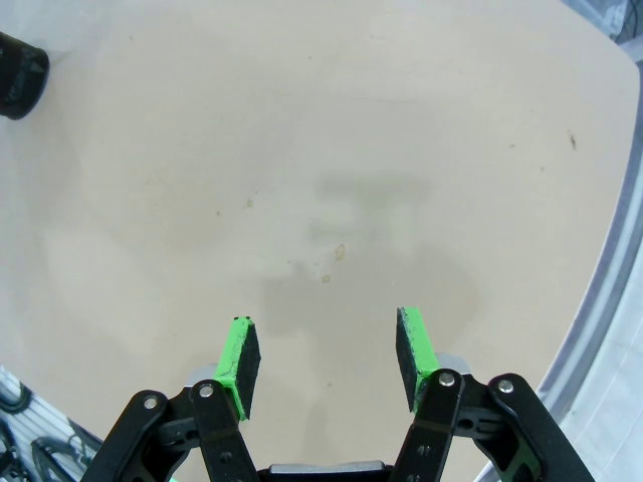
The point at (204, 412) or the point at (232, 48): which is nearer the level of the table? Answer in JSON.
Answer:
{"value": "point at (232, 48)"}
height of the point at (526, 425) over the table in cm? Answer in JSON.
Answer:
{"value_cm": 19.6}
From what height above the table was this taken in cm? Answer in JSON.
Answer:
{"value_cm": 26.8}
